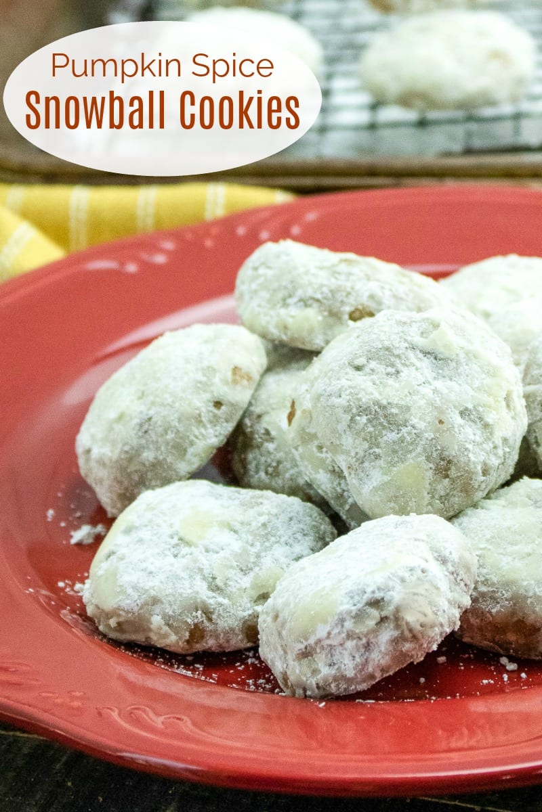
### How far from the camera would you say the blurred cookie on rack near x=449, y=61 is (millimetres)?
About 459 millimetres

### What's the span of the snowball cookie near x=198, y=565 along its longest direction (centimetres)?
About 4.5 centimetres

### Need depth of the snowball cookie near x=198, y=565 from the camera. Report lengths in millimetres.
About 270 millimetres

